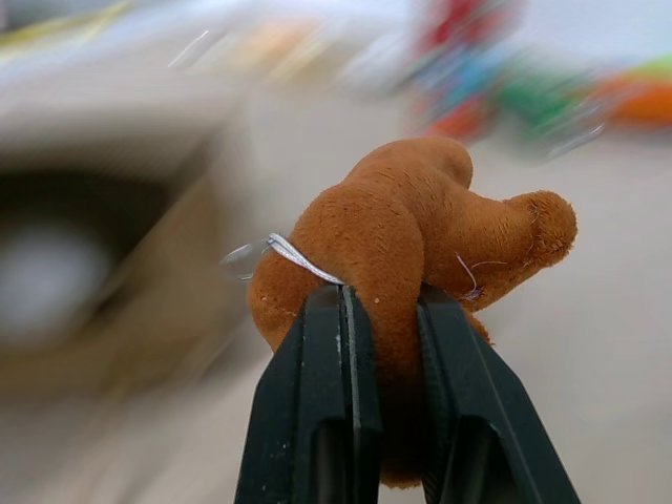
Estimate the camera's range to the spot at (335, 319). No need to be exact.

3 in.

Is it the case that the spot at (458, 278) is closer to the camera than the spot at (368, 197)? Reply YES or NO.

NO.

How much distance separates the camera from the spot at (386, 299)? No need to be exact.

3 in.

Need the camera-distance difference: the spot at (465, 258) minus the spot at (351, 281). No need to be exact.

1 in.

Depth to the spot at (490, 247), please. No need to be exact.

4 in.

